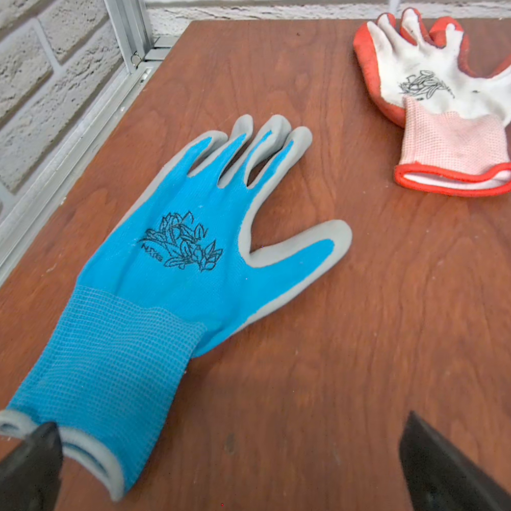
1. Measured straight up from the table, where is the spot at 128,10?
2.1 centimeters
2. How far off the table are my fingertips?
5.8 centimeters
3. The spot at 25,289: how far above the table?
0.0 centimeters
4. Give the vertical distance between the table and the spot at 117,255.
2.0 centimeters
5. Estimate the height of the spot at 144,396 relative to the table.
1.7 centimeters
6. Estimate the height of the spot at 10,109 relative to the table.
2.2 centimeters
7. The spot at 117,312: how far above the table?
1.6 centimeters
